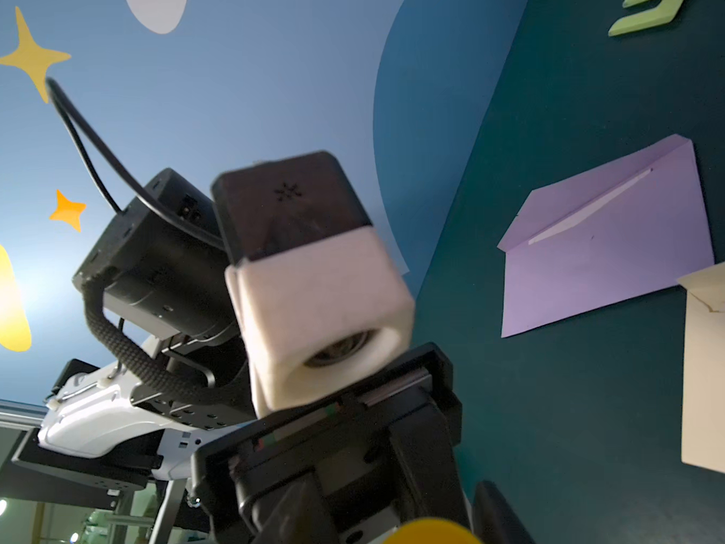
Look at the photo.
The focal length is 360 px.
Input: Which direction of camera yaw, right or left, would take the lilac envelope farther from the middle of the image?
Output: Left.
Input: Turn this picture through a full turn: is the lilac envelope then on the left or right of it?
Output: Right.
